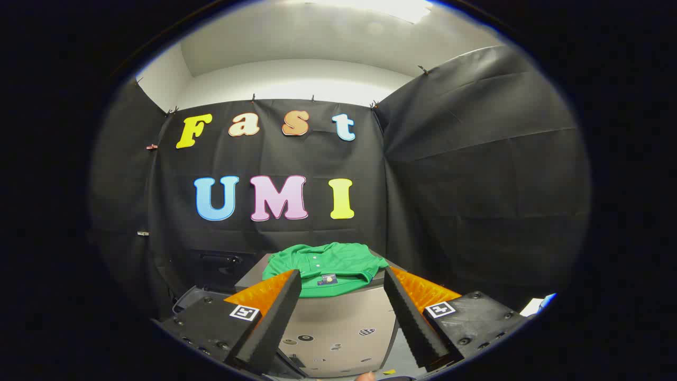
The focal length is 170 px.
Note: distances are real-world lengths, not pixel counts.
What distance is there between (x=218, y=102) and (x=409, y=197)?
168.7 cm

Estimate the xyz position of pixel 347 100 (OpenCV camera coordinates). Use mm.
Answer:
(39, -959, 1278)

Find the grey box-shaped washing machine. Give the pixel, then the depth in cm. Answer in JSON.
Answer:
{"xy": [338, 323], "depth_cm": 26.0}

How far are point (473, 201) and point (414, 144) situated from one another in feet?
1.620

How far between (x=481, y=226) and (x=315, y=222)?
88.1 cm

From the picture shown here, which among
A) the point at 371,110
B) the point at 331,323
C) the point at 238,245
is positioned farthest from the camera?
the point at 371,110

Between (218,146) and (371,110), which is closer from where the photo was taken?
(218,146)

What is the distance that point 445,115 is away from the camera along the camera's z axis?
62.7 centimetres

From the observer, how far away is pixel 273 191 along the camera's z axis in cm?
97.9

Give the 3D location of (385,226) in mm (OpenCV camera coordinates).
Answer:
(281, 220, 1107)

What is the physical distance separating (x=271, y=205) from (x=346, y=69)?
69.29 inches

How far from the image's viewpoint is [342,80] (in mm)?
1322

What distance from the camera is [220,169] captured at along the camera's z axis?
0.885 meters

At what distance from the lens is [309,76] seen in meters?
1.230

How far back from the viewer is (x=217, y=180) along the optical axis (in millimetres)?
868

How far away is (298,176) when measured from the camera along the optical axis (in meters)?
1.046

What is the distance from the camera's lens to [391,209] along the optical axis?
3.554ft

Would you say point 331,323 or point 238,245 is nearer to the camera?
point 331,323
